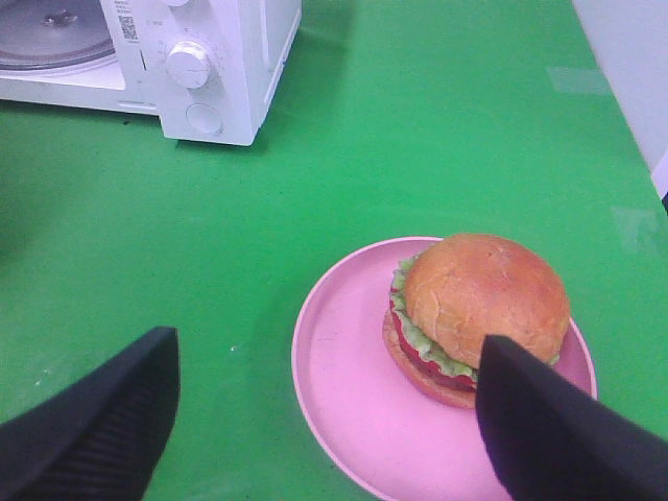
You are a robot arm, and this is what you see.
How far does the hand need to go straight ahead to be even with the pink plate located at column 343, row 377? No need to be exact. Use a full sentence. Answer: The fingertips would draw even with the pink plate located at column 343, row 377 after a forward move of 21 cm.
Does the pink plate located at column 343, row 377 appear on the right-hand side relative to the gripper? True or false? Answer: True.
